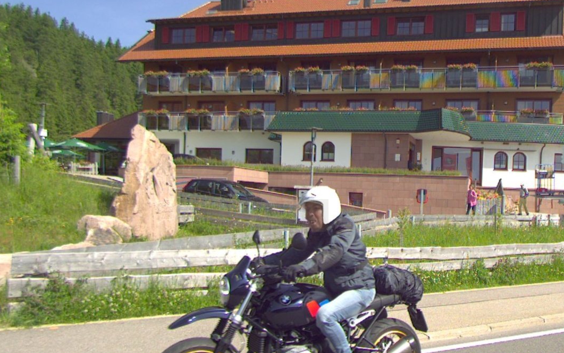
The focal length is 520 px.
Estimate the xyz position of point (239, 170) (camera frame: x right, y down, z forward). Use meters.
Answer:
(-2.16, -0.32, 28.82)

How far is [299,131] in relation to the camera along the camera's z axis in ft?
113

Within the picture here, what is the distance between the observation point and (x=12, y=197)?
1094 centimetres

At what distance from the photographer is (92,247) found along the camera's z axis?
7.35 meters

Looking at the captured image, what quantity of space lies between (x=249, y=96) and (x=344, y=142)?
490 inches

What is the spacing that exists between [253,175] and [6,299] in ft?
75.8

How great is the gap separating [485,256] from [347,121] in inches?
934

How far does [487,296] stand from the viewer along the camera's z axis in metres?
7.65

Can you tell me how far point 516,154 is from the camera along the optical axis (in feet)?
128

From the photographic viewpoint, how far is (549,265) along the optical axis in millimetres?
9745

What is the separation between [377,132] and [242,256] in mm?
26071

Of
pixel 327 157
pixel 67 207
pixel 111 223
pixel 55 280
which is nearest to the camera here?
pixel 55 280

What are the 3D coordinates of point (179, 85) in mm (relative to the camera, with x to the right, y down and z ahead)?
(-7824, -6859, 43576)

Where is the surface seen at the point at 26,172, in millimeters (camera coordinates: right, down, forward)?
(-5943, -60, 13575)

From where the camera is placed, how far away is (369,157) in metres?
32.6

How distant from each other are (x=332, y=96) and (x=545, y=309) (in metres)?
34.5

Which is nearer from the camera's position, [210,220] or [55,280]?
[55,280]

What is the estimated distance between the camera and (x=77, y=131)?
54.7 metres

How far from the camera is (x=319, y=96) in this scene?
4092cm

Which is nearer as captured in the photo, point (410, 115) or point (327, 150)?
point (410, 115)

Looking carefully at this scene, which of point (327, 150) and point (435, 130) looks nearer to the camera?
point (435, 130)

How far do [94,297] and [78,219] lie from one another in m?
3.89

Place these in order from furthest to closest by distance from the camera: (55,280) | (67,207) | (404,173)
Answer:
(404,173)
(67,207)
(55,280)
